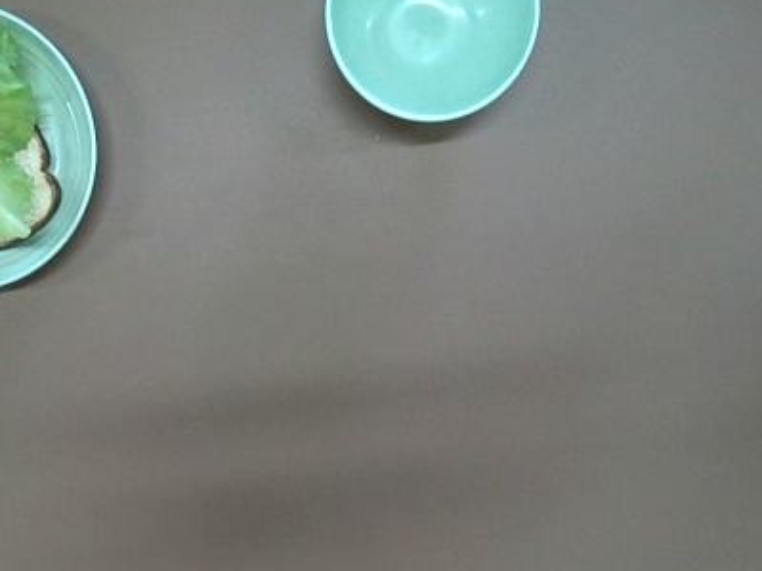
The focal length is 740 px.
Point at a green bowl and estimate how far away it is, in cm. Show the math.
Location: (434, 4)
Endpoints: (325, 10), (539, 10)
Apparent size = 539 - 325 = 214 px
Real size: about 13.6 cm
Distance = focal length * real size / apparent size = 740 * 13.6 / 214 = 47.0 cm
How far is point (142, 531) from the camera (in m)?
0.574
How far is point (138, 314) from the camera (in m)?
0.551
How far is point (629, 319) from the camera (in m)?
0.536
